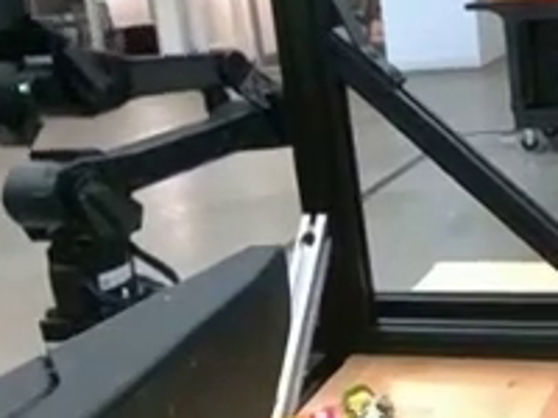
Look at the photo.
Judging by eye, the surface at 65,188 is 29.5 inches from the camera.
Depth-wise, the surface at 445,45 exceeds the surface at 458,321 by 177.0 inches.
The surface at 336,40 and the surface at 556,252 sit about 8.2 inches from each other.
The actual distance between the surface at 445,45 and the surface at 425,207 is close to 75.1 inches.
The actual distance between the surface at 528,213 and the surface at 458,321 is close to 4.5 inches.
For the surface at 336,40 versus the surface at 425,207, the deeper object is the surface at 425,207.
The camera is separated from the surface at 556,252 by 23.0 inches.
The camera sees the surface at 528,213 at a depth of 23.1 inches.
